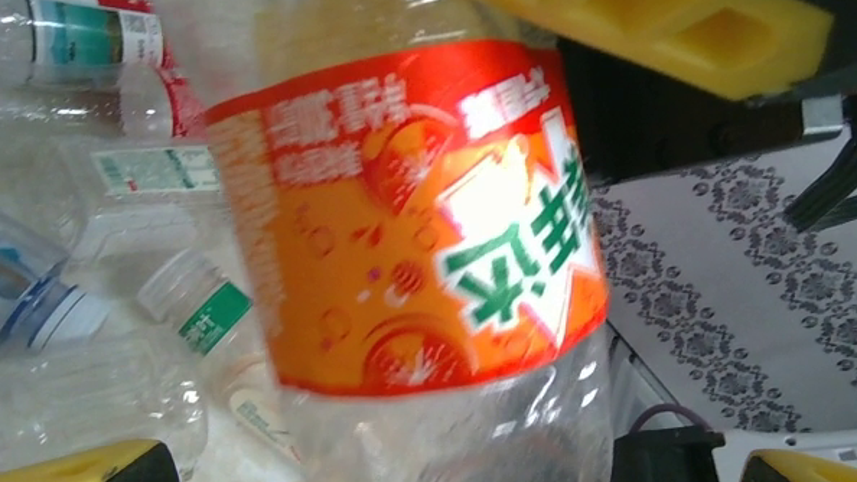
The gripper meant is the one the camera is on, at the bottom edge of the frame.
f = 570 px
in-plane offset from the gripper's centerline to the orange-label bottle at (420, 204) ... 0.004 meters left, 0.050 meters up
